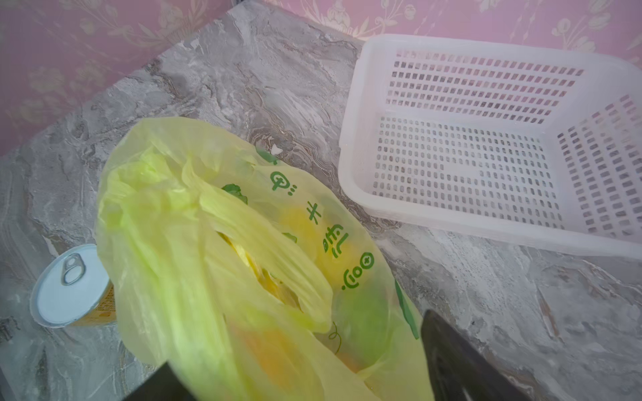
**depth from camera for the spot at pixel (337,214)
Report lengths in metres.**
0.208 metres

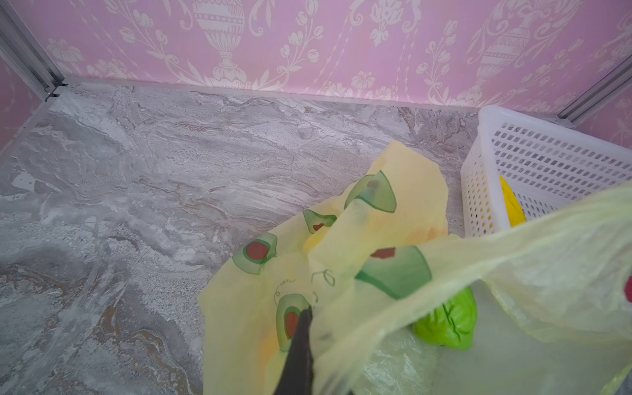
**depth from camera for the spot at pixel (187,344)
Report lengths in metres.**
0.225 metres

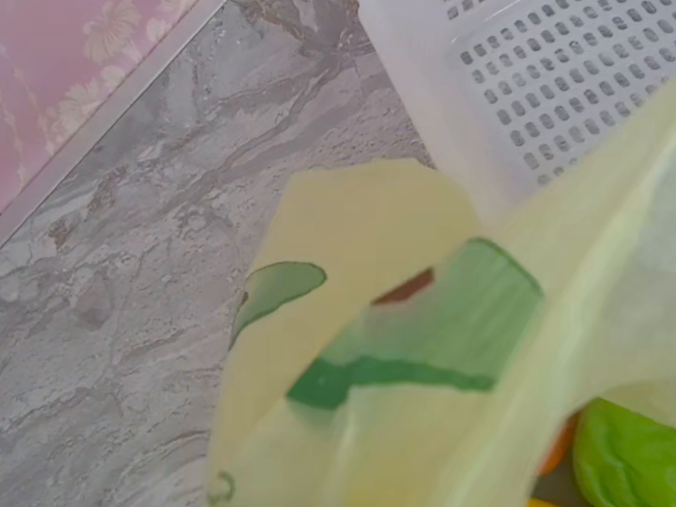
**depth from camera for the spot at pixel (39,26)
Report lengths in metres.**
0.434 metres

